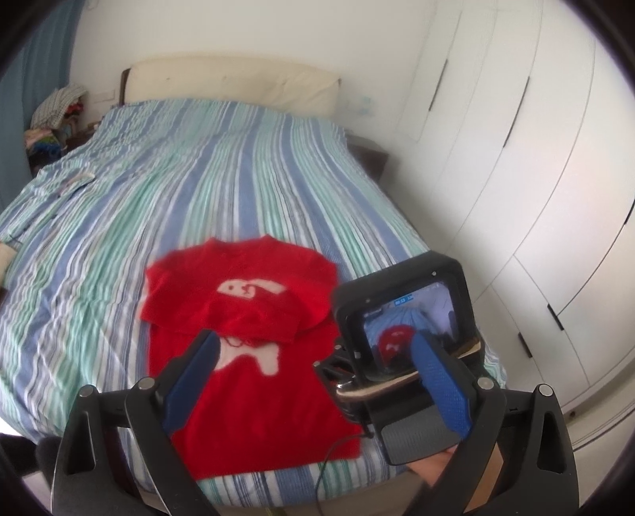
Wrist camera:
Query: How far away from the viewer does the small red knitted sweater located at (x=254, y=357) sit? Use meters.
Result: 0.36
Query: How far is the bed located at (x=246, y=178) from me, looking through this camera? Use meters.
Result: 0.80
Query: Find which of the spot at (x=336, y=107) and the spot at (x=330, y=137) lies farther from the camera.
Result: spot at (x=336, y=107)
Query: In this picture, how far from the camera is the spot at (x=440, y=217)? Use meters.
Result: 1.40
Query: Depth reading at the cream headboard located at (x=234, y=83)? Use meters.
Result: 1.23
